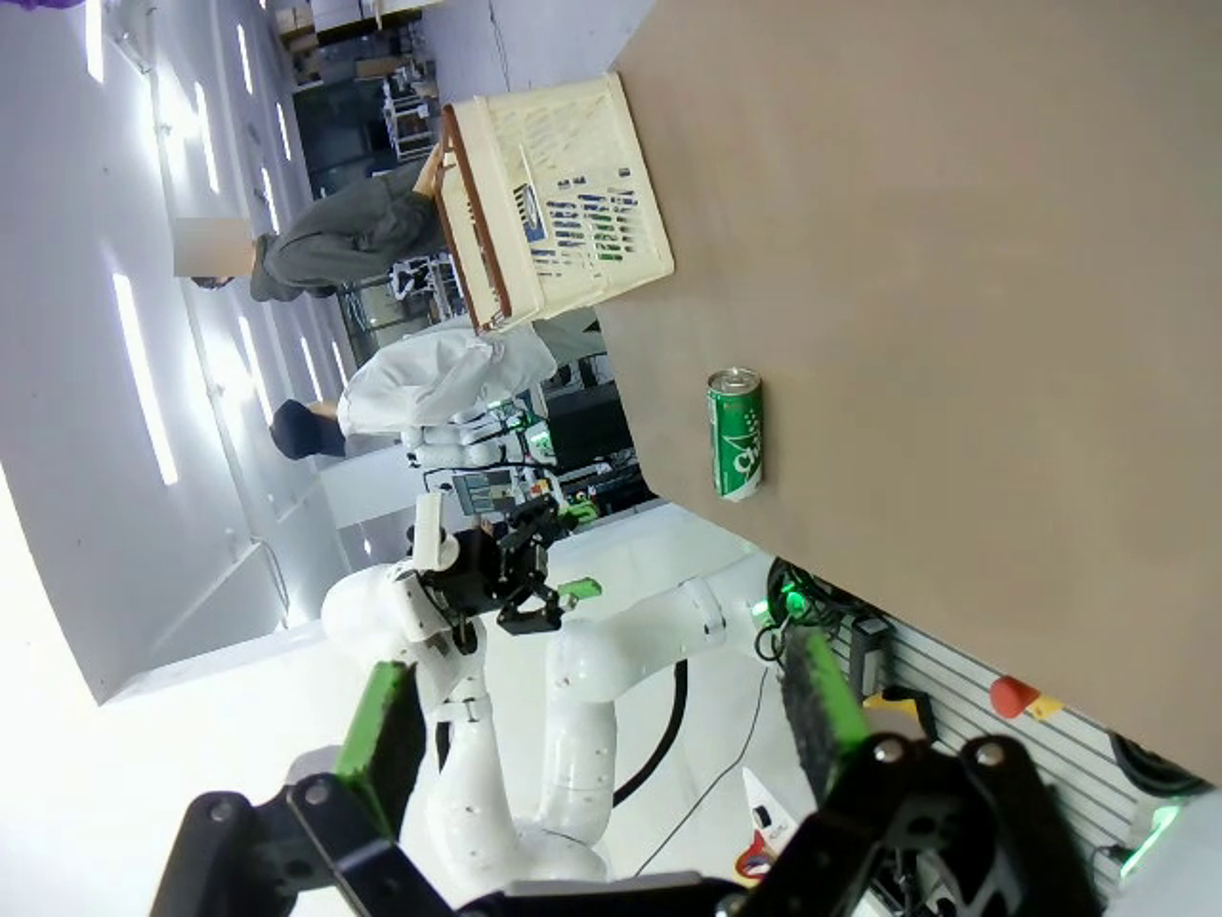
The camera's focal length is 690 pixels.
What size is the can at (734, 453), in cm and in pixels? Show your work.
Actual size ≈ 13.9 cm
Endpoints: (734, 367), (734, 501)
Size in pixels = 501 - 367 = 134 px
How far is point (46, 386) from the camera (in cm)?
204.6
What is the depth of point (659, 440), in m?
1.033
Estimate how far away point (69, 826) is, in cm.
116.7
